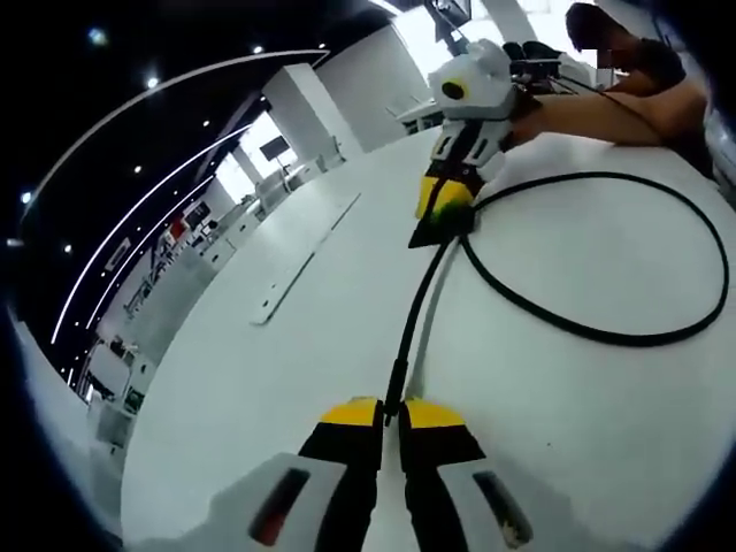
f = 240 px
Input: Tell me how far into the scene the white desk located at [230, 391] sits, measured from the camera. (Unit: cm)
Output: 20.6 cm
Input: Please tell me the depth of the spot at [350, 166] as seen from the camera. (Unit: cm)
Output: 73.2 cm
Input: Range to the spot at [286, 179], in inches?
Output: 99.3 in
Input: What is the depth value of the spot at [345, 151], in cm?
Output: 374.1 cm
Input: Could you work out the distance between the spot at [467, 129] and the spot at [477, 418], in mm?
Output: 252 mm
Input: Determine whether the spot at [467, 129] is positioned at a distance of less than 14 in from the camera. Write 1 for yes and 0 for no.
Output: 1
